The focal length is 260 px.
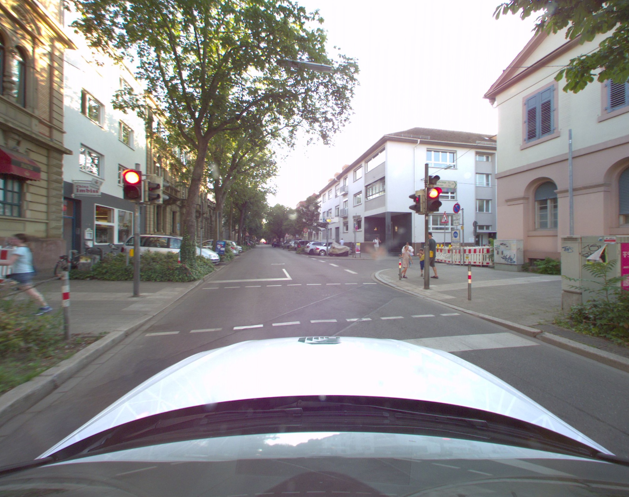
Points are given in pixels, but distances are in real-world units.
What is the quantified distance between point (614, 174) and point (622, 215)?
1408mm

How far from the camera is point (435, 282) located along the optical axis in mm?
9138

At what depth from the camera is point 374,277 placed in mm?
10674

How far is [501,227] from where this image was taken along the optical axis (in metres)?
12.3

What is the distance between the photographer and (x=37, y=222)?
397 inches

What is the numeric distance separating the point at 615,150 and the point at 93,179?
20.7 m

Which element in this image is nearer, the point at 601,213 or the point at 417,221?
the point at 601,213

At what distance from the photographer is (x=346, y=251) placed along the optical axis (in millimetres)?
23337

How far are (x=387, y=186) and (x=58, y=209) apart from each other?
71.4 feet

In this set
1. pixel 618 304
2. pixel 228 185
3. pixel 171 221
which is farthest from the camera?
pixel 171 221

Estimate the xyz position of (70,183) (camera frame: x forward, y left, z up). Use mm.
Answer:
(11932, 11385, 2987)

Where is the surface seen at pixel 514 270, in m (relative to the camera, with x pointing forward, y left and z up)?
(11.30, -8.79, -0.95)

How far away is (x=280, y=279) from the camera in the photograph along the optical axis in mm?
9955

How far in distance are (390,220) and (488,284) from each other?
20.0m

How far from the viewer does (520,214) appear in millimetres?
11415

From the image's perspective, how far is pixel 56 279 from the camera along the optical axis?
11.8 ft

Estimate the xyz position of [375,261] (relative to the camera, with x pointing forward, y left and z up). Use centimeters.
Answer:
(1823, -432, -89)

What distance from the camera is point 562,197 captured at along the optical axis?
32.2ft

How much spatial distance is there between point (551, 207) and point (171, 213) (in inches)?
1106

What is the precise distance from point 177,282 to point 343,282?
578cm

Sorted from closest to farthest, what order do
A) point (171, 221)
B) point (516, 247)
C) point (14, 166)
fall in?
1. point (14, 166)
2. point (516, 247)
3. point (171, 221)

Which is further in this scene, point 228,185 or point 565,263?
point 228,185

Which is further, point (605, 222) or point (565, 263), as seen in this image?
point (605, 222)
